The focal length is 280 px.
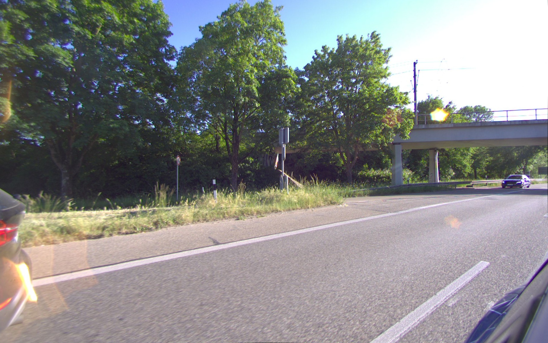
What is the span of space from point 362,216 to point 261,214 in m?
3.27

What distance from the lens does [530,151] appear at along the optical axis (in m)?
57.6

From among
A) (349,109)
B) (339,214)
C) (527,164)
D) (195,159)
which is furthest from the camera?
(527,164)

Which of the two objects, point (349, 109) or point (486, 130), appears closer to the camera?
point (349, 109)

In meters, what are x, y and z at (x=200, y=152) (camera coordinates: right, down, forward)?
(-6.46, -1.43, 26.27)

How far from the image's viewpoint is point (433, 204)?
12240mm

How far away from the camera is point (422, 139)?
96.6 ft

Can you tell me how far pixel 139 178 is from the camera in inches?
945

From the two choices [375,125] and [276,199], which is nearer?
[276,199]

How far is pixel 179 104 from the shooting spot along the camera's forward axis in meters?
18.4

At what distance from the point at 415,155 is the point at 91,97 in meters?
51.3

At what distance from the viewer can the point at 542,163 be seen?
67991 mm

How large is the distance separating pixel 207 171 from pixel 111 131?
8397 mm

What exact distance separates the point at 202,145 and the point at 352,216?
66.4ft

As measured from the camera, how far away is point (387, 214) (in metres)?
9.66

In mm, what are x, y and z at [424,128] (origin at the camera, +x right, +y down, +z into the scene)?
(15936, -3928, 29276)

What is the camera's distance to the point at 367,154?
45.2 meters

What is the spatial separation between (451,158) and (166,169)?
46467 millimetres

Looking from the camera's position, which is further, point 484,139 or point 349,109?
point 484,139

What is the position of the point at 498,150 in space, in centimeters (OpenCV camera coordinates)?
(5088, -383, 6311)

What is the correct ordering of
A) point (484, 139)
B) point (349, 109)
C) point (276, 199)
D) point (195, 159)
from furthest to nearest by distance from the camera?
point (484, 139) > point (195, 159) > point (349, 109) > point (276, 199)

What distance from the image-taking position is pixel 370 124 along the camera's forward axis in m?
21.7

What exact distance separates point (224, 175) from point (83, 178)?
492 inches
